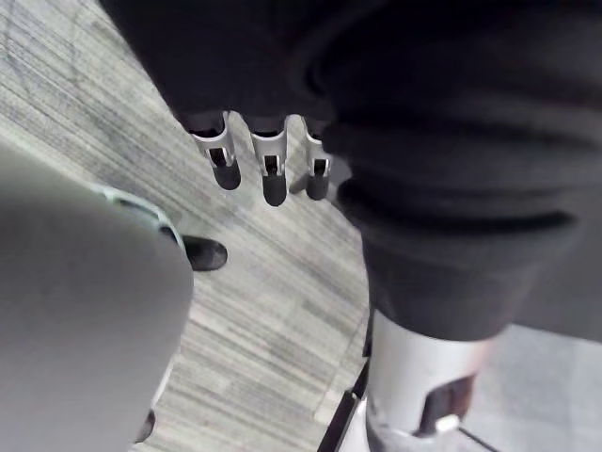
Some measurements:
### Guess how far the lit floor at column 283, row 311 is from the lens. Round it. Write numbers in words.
sixty-eight centimetres

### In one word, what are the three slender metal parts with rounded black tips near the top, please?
Fingers

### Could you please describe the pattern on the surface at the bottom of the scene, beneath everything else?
Streaky grey lines

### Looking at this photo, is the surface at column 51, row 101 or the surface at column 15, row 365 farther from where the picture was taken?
the surface at column 51, row 101

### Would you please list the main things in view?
A robot hand with black-tipped metal fingers, a black ribbed sleeve over a silver cylinder, a smooth grey rounded object and a streaky grey floor.

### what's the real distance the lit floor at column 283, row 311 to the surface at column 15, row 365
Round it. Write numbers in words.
sixty-three centimetres

